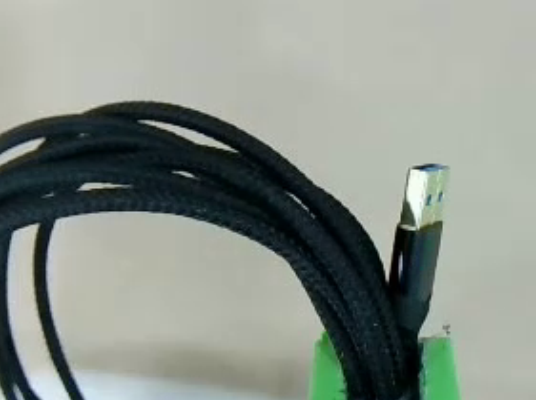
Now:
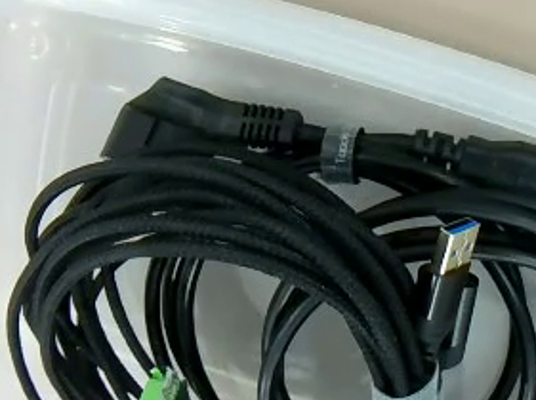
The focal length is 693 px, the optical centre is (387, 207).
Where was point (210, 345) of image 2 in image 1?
out of view
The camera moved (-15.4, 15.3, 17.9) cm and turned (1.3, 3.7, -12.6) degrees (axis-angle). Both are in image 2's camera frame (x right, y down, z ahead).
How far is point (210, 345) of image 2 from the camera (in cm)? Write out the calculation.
In image 1: out of view, so can't triangulate
Estimated depth ~ 28.6 cm
